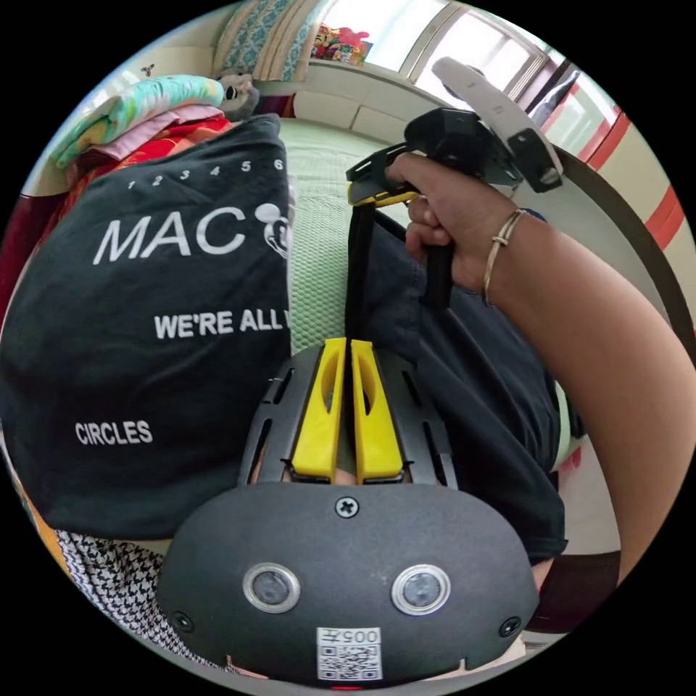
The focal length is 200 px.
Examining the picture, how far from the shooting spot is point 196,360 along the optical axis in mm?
90

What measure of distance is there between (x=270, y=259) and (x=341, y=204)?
0.887 feet

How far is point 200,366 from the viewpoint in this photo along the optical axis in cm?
9.1

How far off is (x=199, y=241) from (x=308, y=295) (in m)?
0.123

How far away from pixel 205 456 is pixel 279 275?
4.74 inches

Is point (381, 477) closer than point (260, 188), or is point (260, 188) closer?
point (381, 477)

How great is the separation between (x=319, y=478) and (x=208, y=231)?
15.1 cm

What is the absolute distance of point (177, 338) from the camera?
0.085m

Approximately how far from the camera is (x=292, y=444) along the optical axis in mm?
66

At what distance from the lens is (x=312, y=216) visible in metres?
0.261

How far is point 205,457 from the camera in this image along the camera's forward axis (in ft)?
0.290

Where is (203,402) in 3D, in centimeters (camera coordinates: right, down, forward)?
(-7.9, 2.7, 9.0)

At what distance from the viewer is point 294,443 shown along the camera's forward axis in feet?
0.220

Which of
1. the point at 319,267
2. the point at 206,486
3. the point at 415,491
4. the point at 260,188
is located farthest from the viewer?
the point at 319,267

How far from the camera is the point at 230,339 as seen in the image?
0.330 ft

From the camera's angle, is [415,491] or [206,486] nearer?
[415,491]

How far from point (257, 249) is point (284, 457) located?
0.120 meters

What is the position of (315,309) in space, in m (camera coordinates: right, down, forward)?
(-0.035, -0.044, 0.205)

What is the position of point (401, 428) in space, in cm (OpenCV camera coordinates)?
(2.0, 2.9, 7.3)

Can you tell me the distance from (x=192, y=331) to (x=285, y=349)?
59 millimetres

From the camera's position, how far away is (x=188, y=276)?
0.298 feet

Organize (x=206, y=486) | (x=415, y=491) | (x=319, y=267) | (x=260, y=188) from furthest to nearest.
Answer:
(x=319, y=267) > (x=260, y=188) > (x=206, y=486) > (x=415, y=491)

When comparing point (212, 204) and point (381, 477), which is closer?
point (381, 477)
